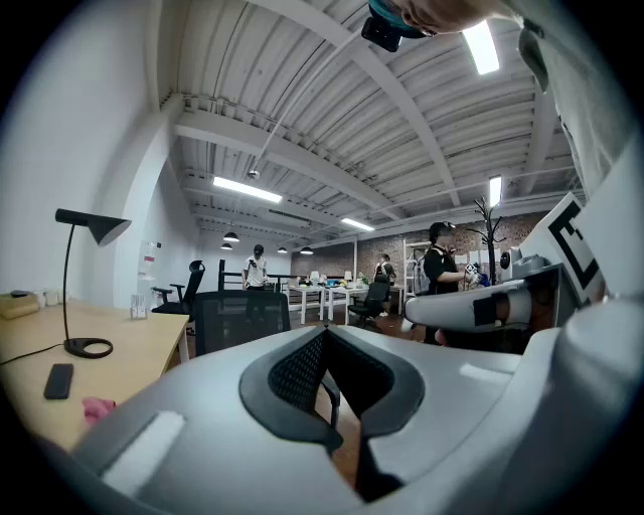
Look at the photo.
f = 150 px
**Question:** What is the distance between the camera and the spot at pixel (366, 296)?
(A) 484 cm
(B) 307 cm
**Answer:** (B)

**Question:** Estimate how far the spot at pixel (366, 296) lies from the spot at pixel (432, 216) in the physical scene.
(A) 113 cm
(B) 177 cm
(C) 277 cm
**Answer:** (C)

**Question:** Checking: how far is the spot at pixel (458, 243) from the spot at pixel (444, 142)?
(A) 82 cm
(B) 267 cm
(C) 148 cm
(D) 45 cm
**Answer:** (B)

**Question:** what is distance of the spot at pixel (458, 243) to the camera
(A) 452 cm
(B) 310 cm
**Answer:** (B)

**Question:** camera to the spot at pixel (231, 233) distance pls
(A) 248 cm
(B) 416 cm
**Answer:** (B)

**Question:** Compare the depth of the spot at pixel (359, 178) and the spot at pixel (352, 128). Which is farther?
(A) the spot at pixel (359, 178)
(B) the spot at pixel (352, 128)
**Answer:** (A)

